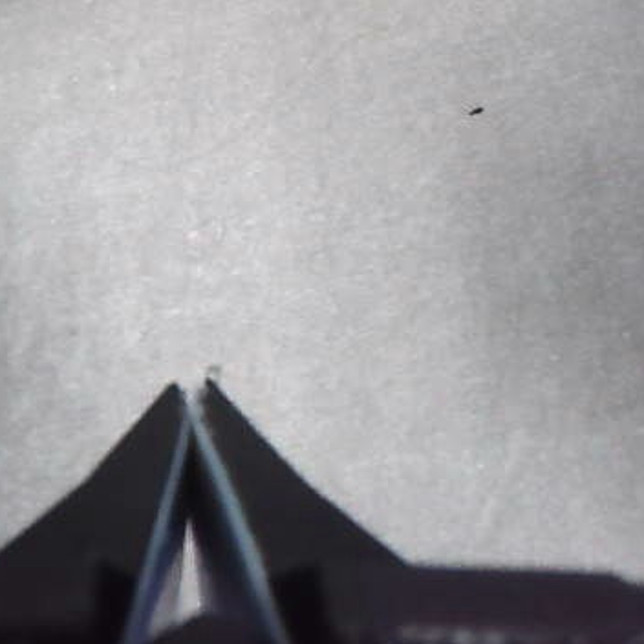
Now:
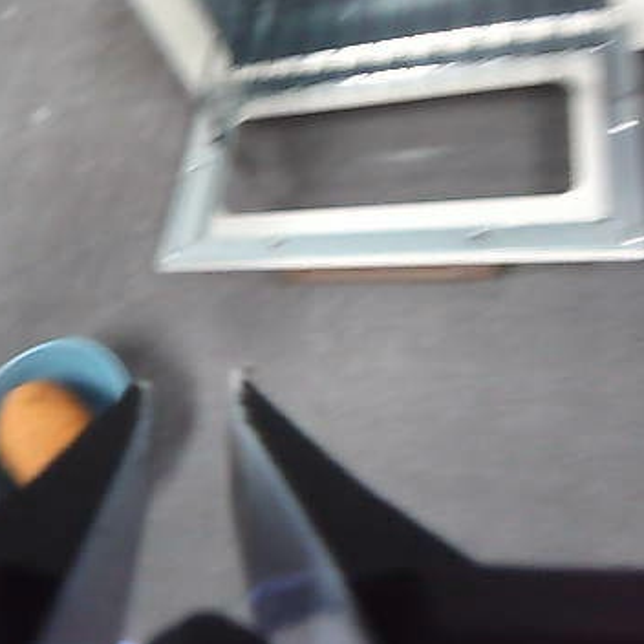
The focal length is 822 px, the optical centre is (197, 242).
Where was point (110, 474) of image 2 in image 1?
on the gripper
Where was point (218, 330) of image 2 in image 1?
out of view
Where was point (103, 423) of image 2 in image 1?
on the gripper
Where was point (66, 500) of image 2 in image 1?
on the gripper
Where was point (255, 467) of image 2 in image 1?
on the gripper
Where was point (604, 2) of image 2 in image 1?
out of view
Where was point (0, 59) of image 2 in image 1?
out of view
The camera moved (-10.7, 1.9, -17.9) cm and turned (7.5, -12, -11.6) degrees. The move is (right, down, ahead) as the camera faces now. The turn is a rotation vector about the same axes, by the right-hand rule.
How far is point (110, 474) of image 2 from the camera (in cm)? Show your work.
In image 1: it moves with the camera, so can't triangulate
Depth by eye ≈ 9.6 cm
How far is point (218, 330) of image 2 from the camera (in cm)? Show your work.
In image 1: out of view, so can't triangulate
Depth by eye ≈ 54.9 cm
